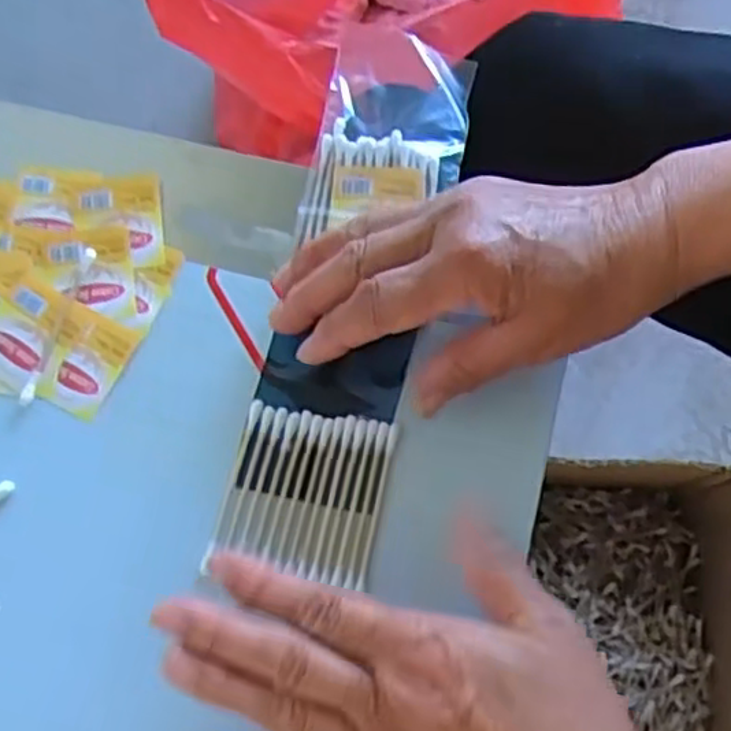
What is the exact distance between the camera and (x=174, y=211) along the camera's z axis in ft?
1.289

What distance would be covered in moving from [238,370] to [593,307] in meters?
0.153

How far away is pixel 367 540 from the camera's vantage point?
35.1cm

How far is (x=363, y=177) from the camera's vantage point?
38.6 centimetres

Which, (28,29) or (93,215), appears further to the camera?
(28,29)

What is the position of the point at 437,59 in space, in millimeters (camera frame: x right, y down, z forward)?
(34, -143, 408)

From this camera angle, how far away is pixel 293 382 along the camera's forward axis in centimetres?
37.3

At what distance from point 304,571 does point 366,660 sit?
0.189 feet

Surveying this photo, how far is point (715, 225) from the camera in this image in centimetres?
29.9

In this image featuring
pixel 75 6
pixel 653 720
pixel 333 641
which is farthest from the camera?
pixel 75 6

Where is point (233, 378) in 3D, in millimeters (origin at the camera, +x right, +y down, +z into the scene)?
(-56, 6, 373)

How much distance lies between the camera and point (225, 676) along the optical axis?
0.967ft

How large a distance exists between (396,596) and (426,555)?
1.9 cm

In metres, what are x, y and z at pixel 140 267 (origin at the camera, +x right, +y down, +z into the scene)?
(-0.099, -0.043, 0.387)

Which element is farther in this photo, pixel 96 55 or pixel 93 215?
pixel 96 55

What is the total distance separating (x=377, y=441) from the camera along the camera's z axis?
0.359m

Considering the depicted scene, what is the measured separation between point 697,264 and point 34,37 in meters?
0.978

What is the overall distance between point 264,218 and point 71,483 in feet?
0.466

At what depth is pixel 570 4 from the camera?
0.732 m

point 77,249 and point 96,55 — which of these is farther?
point 96,55

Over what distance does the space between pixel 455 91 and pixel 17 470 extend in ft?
0.852

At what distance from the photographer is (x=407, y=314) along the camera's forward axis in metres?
0.315

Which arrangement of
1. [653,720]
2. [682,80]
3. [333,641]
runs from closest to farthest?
1. [333,641]
2. [682,80]
3. [653,720]
